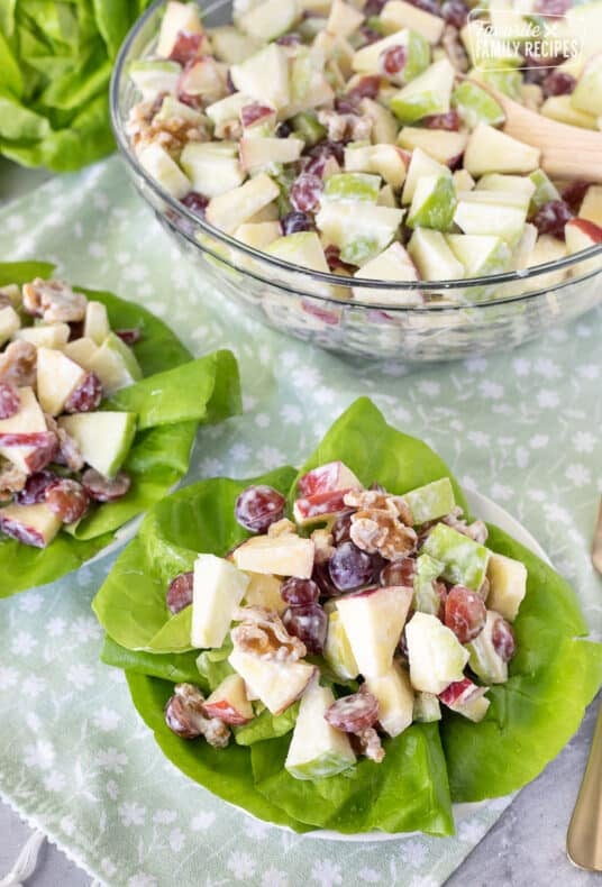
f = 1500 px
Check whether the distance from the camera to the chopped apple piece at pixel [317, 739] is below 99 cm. Yes
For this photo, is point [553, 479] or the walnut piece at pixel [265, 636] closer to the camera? walnut piece at pixel [265, 636]
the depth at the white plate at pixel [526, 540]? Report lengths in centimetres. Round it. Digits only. 61
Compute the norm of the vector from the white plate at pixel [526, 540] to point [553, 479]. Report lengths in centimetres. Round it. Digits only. 6
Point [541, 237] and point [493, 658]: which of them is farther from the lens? point [541, 237]
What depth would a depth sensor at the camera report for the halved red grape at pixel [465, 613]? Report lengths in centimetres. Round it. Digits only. 55
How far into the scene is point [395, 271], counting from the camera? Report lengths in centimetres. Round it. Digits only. 62
